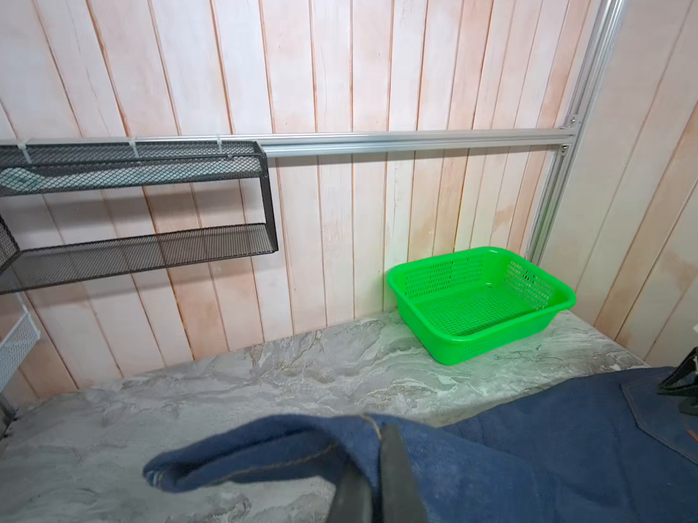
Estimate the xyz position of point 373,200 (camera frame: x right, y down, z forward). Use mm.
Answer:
(54, -119, 660)

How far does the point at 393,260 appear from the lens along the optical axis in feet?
2.430

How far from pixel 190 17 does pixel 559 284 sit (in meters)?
0.810

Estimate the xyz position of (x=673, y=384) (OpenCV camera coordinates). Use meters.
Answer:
(0.465, 0.164, 0.409)

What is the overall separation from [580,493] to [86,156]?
2.572ft

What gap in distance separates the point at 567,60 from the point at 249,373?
92.0 centimetres

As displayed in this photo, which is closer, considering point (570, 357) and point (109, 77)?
point (109, 77)

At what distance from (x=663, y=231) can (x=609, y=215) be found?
0.107m

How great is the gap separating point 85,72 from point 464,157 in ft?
2.141

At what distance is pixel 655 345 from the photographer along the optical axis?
64.6cm

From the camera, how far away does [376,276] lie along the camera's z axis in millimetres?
741

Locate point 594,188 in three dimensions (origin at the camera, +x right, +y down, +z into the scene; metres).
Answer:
(0.603, -0.167, 0.719)

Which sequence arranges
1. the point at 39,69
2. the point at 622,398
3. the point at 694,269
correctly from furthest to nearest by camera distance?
the point at 694,269 → the point at 622,398 → the point at 39,69

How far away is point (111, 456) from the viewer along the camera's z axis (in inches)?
19.17

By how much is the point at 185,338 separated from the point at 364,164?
475mm

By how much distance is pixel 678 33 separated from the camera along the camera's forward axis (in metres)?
0.545

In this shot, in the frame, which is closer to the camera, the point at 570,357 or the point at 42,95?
the point at 42,95

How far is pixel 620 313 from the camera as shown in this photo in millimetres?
706

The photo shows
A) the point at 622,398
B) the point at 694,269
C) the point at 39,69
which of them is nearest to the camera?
the point at 39,69

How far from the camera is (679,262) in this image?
0.588 metres

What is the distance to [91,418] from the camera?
540mm

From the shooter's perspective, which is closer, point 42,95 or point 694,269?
point 42,95

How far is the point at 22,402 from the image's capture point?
56.9cm
